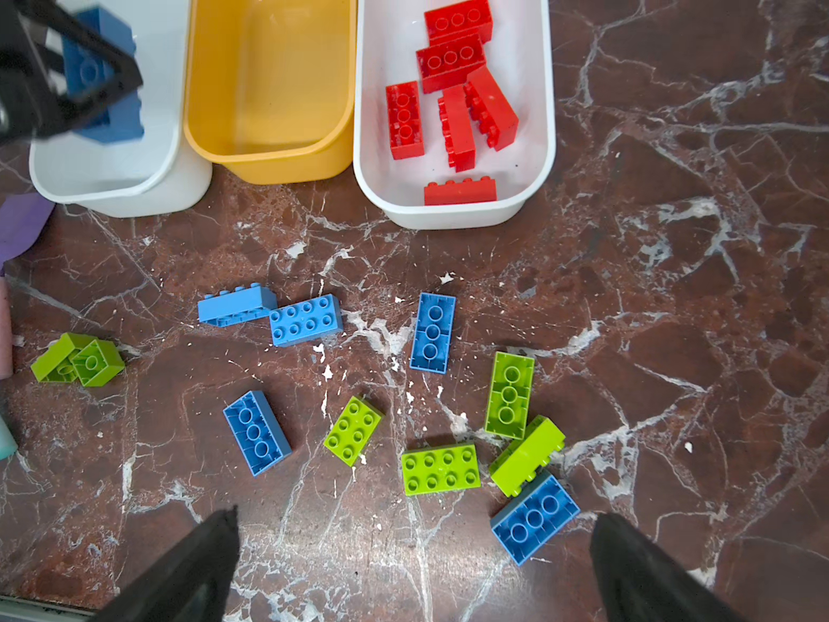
Compared with the yellow tub at (271, 52), is the small green lego at (439, 470) on the right or the left in the picture?
Answer: right
Considering only horizontal position, should the purple toy shovel be moved right or left to be centred in the frame?
Answer: right
Left or right: which way does the purple toy shovel travel to reach the white tub at (392, 30) in this shot?
Answer: right
Which direction in the image, down or up, should the white tub at (392, 30) be moved toward the purple toy shovel?
Answer: down
